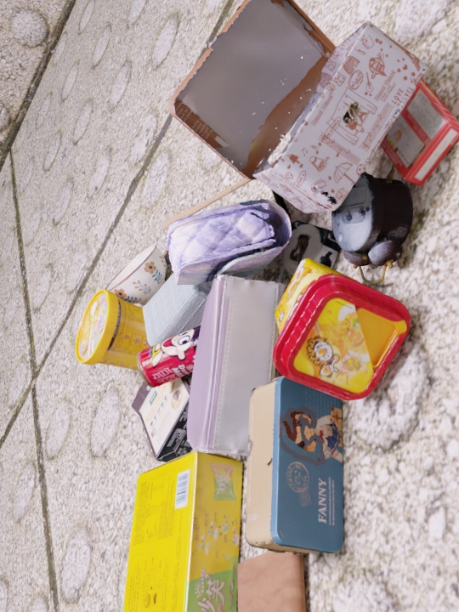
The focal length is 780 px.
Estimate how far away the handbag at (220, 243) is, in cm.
93.8
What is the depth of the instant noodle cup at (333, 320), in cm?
79.4
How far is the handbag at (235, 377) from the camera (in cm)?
91.3
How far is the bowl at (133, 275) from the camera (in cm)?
127.7
